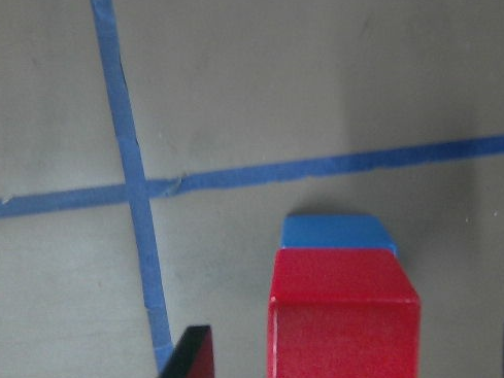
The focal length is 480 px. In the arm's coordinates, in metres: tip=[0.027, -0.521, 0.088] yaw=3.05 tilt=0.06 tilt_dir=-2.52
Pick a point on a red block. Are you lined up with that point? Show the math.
Red block: at (343, 304)
Going straight down, the gripper lands at: (354, 332)
Error right in the picture ≈ -0.004 m
Error up in the picture ≈ 0.013 m
Picture right, in the arm's axes = (cos(yaw), sin(yaw)) = (cos(3.05), sin(3.05)) = (-0.996, 0.091)
Picture up, in the arm's axes = (-sin(yaw), cos(yaw)) = (-0.091, -0.996)
Move = error right × picture right + error up × picture up = -0.004 × (-0.996, 0.091) + 0.013 × (-0.091, -0.996) = (0.003, -0.013) m
Target = tip + move = (0.027, -0.521) + (0.003, -0.013) = (0.030, -0.534) m
Distance to move = √(0.003² + (-0.013)²) = 0.013 m
Lined up (within 0.02 m)? 0.013 < 0.02, so yes
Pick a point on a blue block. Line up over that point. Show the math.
Blue block: at (304, 231)
Going straight down, the gripper lands at: (354, 332)
Error right in the picture ≈ -0.016 m
Error up in the picture ≈ 0.022 m
Picture right, in the arm's axes = (cos(yaw), sin(yaw)) = (cos(3.05), sin(3.05)) = (-0.996, 0.091)
Picture up, in the arm's axes = (-sin(yaw), cos(yaw)) = (-0.091, -0.996)
Move = error right × picture right + error up × picture up = -0.016 × (-0.996, 0.091) + 0.022 × (-0.091, -0.996) = (0.014, -0.023) m
Target = tip + move = (0.027, -0.521) + (0.014, -0.023) = (0.041, -0.544) m
Distance to move = √(0.014² + (-0.023)²) = 0.027 m
Lined up before moving (within 0.02 m)? 0.027 ≥ 0.02, so no
